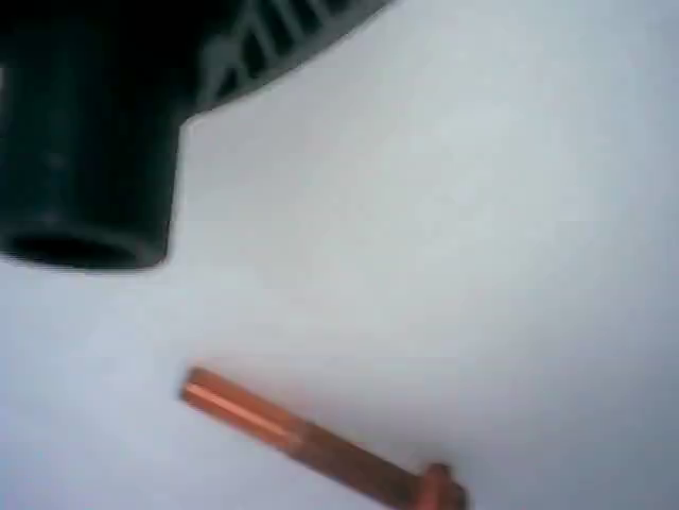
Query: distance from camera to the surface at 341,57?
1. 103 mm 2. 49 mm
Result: 1.
